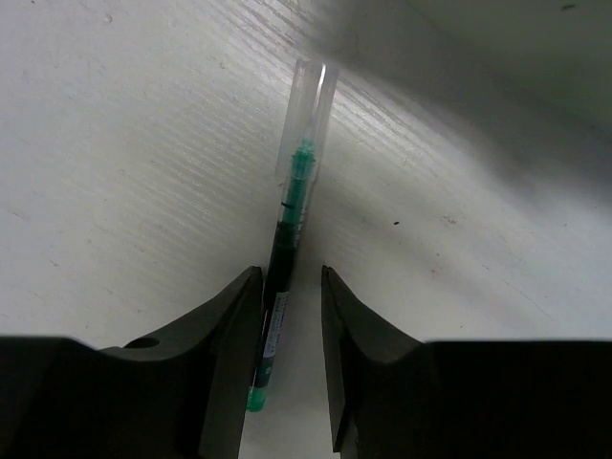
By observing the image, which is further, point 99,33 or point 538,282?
point 538,282

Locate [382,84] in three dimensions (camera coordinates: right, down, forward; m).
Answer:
(0.027, -0.053, 0.132)

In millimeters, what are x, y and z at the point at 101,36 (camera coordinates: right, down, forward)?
(-71, -69, 129)

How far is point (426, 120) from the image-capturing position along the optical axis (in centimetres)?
13.5

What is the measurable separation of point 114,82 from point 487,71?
0.132m

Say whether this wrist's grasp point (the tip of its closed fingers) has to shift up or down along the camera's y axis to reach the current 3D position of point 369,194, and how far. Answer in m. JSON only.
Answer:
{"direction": "up", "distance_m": 0.032}

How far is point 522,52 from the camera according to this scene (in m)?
0.128

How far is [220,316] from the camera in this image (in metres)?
0.094

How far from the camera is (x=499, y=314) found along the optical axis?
0.155 metres

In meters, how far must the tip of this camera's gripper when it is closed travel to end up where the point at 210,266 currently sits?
0.033

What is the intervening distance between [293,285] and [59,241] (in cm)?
9.6

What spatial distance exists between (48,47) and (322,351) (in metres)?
0.155

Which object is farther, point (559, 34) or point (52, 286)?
point (52, 286)

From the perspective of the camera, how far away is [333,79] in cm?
13.1

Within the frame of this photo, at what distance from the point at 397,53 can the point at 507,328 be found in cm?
11.9

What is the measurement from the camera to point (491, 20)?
125 mm

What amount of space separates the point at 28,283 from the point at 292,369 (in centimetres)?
11.7

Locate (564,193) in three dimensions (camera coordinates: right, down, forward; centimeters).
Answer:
(9.8, -1.6, 14.1)

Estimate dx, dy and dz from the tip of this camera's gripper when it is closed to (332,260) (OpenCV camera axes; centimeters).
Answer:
(1.7, -0.6, 0.0)

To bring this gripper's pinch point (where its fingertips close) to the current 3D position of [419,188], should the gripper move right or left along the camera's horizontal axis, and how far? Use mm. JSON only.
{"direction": "right", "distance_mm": 49}

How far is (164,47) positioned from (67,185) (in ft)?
0.212

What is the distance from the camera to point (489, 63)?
12.9 centimetres

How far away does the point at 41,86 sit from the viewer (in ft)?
0.438

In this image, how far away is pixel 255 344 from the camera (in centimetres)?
14.1
